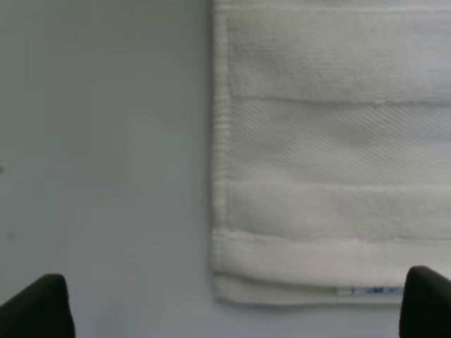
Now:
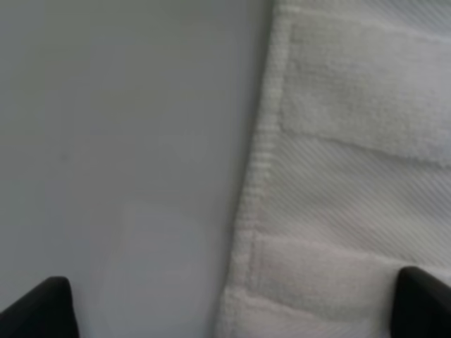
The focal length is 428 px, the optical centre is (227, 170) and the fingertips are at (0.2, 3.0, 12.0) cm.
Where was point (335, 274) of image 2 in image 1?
[291, 203]
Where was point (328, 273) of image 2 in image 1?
[286, 202]
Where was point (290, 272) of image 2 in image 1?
[257, 207]
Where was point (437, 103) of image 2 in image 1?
[340, 56]
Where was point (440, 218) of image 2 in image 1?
[364, 145]
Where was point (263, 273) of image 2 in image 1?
[237, 210]
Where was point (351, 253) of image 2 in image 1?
[301, 184]
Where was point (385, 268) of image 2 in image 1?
[331, 192]
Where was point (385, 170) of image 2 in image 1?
[313, 114]
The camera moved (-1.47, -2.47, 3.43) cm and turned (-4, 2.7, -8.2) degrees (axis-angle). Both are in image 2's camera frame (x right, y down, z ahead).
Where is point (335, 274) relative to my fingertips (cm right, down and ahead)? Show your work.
Same point in image 1: (291, 203)
Lens distortion: small
Without the rotation = (291, 203) rotated by (4, -2.7, 8.2) degrees = (267, 180)
Shift in y = 180 - 274 = -94 px
Pixels from centre = 180 - 170 = 10 px
Depth = (focal length · move down - pixels from centre · move ahead) / shift = (428 · (-2.47) - 10 · 3.43) / (-94) = (-1057.16 - 34.3) / (-94) = -1091.46 / (-94) = 11.6 cm
Right of the camera = (x - centre x) · depth / focal length = (335 - 227) · 11.6 / 428 = 2.9 cm
Down from the camera = (y - centre y) · depth / focal length = (274 - 170) · 11.6 / 428 = 2.8 cm
From the fingertips = (right, down, depth) - fingertips = (2.9, 2.8, 11.6) - (0.2, 3.0, 12.0) = (2.7, -0.2, -0.4) cm
If I closed now, would that point be between the fingertips? maybe
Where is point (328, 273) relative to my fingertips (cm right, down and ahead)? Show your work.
Same point in image 1: (286, 202)
Lens distortion: small
Without the rotation = (286, 202) rotated by (4, -2.7, 8.2) degrees = (262, 179)
Shift in y = 179 - 273 = -94 px
Pixels from centre = 179 - 170 = 9 px
Depth = (focal length · move down - pixels from centre · move ahead) / shift = (428 · (-2.47) - 9 · 3.43) / (-94) = (-1057.16 - 30.87) / (-94) = -1088.03 / (-94) = 11.6 cm
Right of the camera = (x - centre x) · depth / focal length = (328 - 227) · 11.6 / 428 = 2.7 cm
Down from the camera = (y - centre y) · depth / focal length = (273 - 170) · 11.6 / 428 = 2.8 cm
From the fingertips = (right, down, depth) - fingertips = (2.7, 2.8, 11.6) - (0.2, 3.0, 12.0) = (2.5, -0.2, -0.4) cm
If I closed now, would that point be between the fingertips? maybe
